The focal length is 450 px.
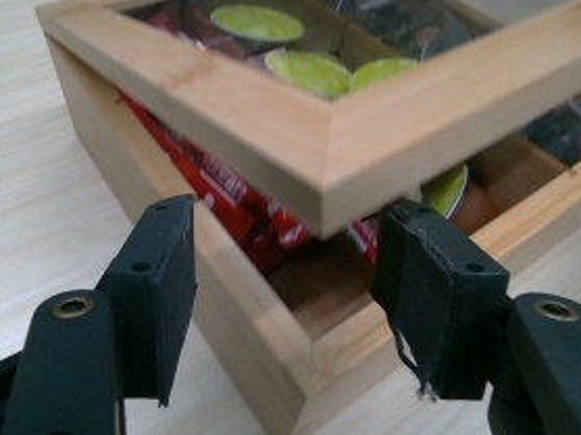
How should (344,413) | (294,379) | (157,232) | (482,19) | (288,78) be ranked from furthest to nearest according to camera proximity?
(482,19), (288,78), (344,413), (294,379), (157,232)

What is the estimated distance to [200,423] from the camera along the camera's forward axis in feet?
0.613

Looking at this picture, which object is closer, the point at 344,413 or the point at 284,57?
the point at 344,413

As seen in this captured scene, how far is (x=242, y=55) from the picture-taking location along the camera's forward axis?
0.753 feet

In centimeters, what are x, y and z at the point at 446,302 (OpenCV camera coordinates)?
(2.4, 1.3, 7.3)

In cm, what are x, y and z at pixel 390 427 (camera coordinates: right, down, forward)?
(4.2, 8.9, 19.7)

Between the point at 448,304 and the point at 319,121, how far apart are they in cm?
4.8

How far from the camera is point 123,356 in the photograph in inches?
2.91

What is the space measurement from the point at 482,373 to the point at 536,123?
19.1cm

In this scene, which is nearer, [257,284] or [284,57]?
[257,284]

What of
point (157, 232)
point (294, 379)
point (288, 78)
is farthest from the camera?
point (288, 78)

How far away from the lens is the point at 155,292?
7.2 centimetres

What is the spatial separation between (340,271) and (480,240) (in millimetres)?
85

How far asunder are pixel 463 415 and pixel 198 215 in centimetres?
14.4

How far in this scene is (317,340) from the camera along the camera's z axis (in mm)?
137

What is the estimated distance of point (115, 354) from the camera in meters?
0.059

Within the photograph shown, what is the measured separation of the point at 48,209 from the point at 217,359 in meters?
0.132

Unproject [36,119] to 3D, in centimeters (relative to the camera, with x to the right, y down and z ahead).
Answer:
(-17.3, -6.7, 29.1)

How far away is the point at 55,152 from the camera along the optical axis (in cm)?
27.4

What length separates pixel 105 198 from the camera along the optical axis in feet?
0.837

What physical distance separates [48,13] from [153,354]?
21.6 cm

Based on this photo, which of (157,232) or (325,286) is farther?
(325,286)

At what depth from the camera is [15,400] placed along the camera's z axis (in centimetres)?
5.0
